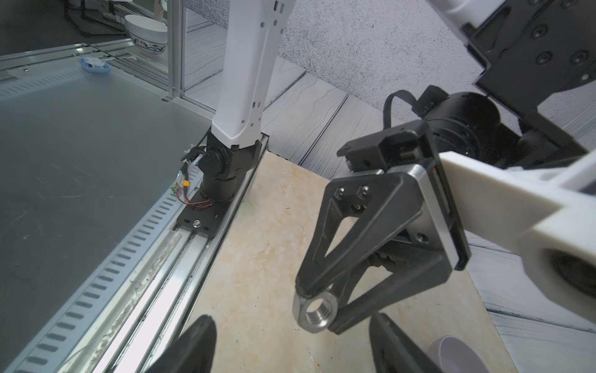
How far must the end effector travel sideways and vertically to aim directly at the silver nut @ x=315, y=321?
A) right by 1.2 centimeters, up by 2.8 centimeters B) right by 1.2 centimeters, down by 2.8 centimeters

B

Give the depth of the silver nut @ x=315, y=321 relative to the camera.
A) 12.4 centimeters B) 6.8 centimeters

A

